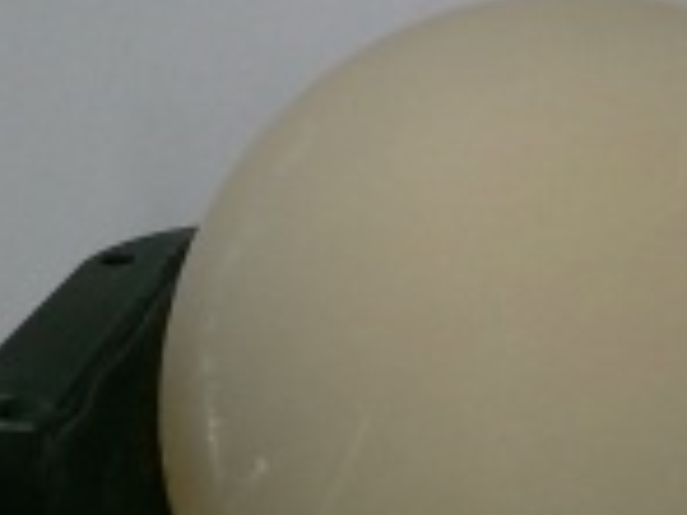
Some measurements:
> how far away is the soap near (582, 378) from the spot at pixel (373, 327)
0.015 meters
> farther from camera: the spot at pixel (526, 183) or the spot at pixel (183, 160)?
A) the spot at pixel (526, 183)
B) the spot at pixel (183, 160)
B
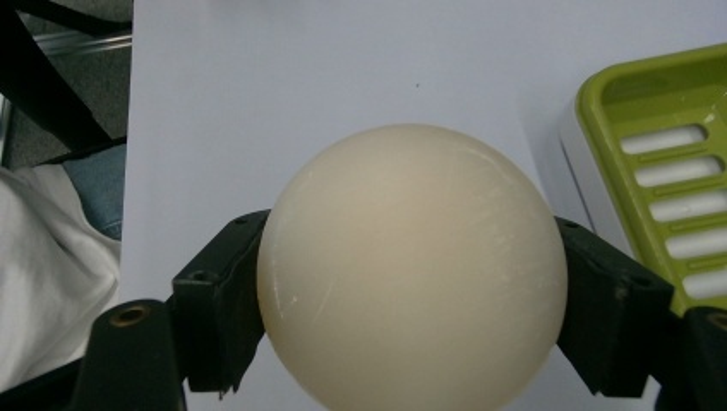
> how far away is the spot at pixel (36, 245) from the cream ball near (412, 264)
A) 0.312 meters
B) 0.155 meters
A
> farther from camera: the cream ball near (412, 264) or the spot at pixel (36, 245)?
A) the cream ball near (412, 264)
B) the spot at pixel (36, 245)
B
